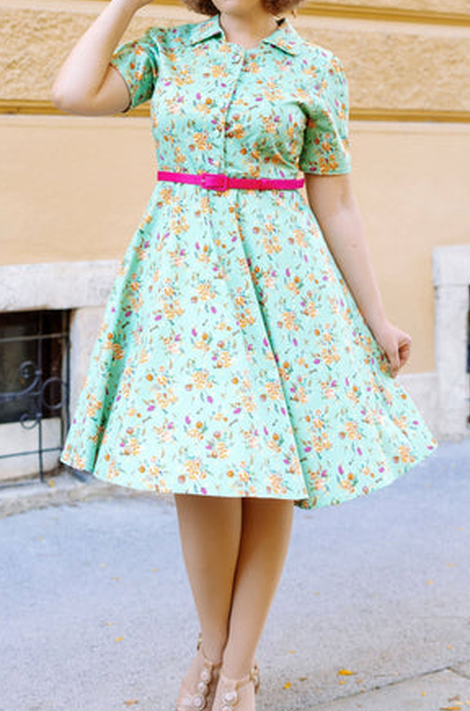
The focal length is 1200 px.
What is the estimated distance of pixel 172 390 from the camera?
2.53m

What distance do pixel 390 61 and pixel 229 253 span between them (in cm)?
307

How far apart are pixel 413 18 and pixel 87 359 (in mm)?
2197

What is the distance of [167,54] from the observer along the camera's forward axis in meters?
2.68

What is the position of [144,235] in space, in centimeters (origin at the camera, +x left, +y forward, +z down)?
(20, 267, -27)

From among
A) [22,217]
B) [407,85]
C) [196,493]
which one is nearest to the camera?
[196,493]

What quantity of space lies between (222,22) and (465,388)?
3.39 m

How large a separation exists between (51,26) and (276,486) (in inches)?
104

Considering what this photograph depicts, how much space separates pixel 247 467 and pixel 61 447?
2498 mm

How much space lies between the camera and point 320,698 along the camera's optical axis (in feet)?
10.0

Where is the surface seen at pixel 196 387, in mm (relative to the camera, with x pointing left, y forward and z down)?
(80, 2514, 66)

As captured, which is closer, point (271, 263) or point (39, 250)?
point (271, 263)

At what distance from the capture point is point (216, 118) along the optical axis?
255 cm

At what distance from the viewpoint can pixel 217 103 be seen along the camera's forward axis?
2560mm

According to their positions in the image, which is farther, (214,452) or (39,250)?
(39,250)

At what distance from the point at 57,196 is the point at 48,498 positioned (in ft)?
3.79

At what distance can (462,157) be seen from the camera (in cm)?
565

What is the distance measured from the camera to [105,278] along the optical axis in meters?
4.72

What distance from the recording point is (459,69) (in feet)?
18.3

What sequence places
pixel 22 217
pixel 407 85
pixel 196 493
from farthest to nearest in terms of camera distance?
pixel 407 85 > pixel 22 217 > pixel 196 493

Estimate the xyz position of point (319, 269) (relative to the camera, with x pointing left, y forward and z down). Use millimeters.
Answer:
(-187, 2662, -190)

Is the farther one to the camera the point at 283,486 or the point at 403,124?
the point at 403,124

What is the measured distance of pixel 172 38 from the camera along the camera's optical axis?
271cm
